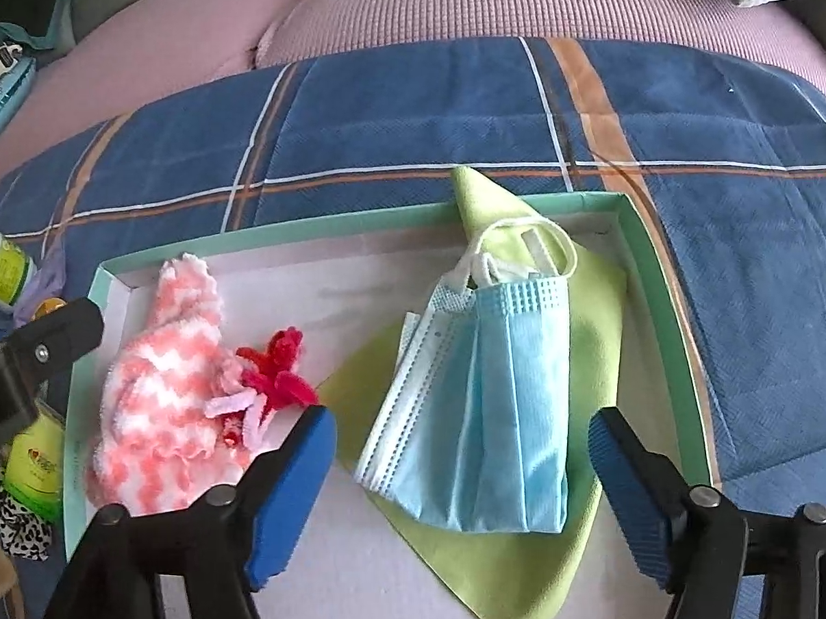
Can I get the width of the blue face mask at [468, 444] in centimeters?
6.1
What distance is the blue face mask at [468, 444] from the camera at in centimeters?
13.9
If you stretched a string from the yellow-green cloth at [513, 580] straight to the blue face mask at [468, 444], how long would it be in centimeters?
6.2
